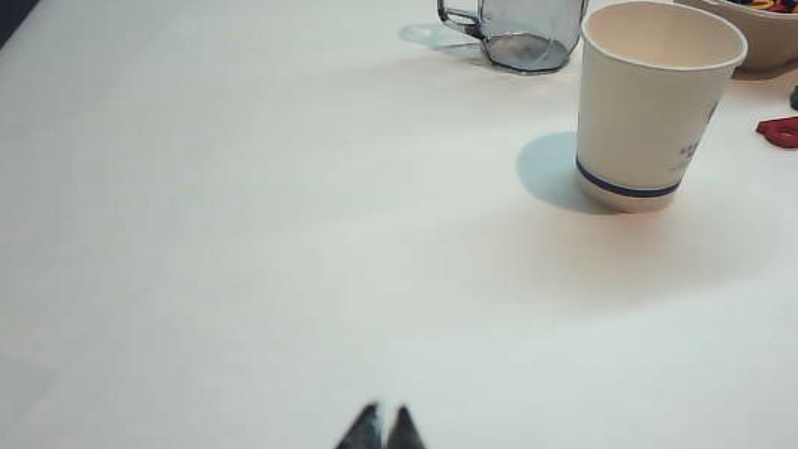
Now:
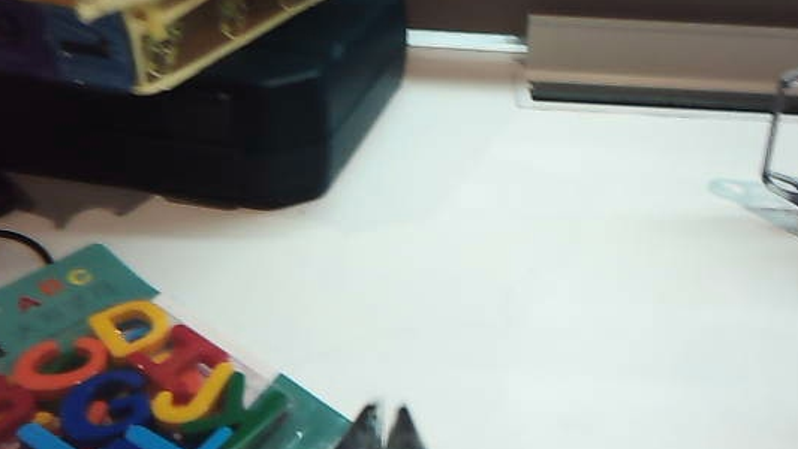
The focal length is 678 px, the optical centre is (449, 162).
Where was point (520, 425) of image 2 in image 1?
[185, 298]
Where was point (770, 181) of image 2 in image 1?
[447, 18]
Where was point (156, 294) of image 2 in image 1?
out of view
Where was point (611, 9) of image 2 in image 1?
out of view
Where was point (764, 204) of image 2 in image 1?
[450, 42]
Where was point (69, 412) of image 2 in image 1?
out of view
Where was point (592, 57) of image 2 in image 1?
out of view
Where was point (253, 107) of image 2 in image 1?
out of view
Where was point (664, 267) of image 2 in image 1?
[349, 116]
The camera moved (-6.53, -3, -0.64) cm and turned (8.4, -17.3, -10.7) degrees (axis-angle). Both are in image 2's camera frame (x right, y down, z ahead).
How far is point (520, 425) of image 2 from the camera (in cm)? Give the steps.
Match in image 1: (185, 298)
Lens distortion: small
Without the rotation = (185, 298) rotated by (-8.4, 17.3, 10.7) degrees = (368, 360)
Parallax in x = 368 - 520 = -152 px
Pixels from centre = 368 - 449 = -81 px
Depth = (focal length * move right - pixels from centre * move ahead) / parallax = (678 * (-6.53) - (-81) * (-0.64)) / (-152) = (-4427.34 - 51.84) / (-152) = -4479.18 / (-152) = 29.5 cm
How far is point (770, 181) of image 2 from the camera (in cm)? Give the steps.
Match in image 1: (447, 18)
Lens distortion: small
Without the rotation = (447, 18) rotated by (-8.4, 17.3, 10.7) degrees = (674, 137)
Parallax in x = 674 - 770 = -96 px
Pixels from centre = 674 - 449 = 225 px
Depth = (focal length * move right - pixels from centre * move ahead) / parallax = (678 * (-6.53) - 225 * (-0.64)) / (-96) = (-4427.34 - (-144)) / (-96) = -4283.34 / (-96) = 44.6 cm
